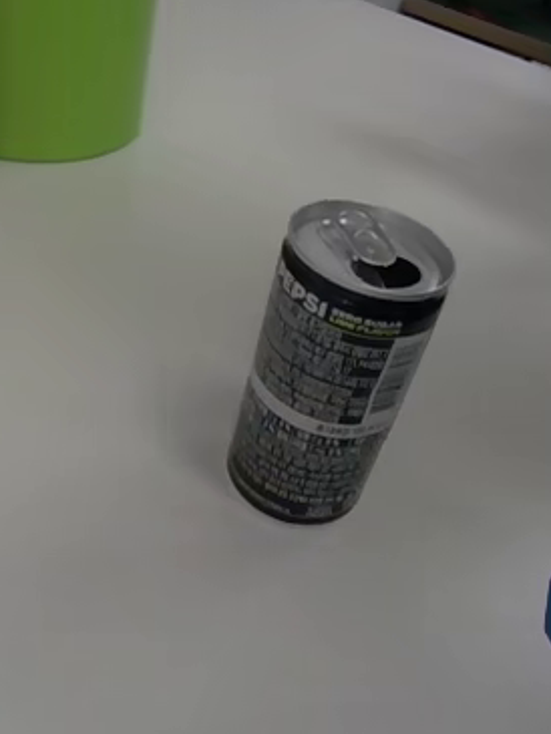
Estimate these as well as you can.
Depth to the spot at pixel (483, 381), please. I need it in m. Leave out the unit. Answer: 0.373
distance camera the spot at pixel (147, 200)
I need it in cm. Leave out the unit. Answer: 44.2
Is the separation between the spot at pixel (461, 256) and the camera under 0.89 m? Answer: yes
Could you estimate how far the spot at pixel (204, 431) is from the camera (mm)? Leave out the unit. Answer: 309
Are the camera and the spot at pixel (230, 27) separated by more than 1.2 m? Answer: no
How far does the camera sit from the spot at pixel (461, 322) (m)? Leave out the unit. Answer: 0.408
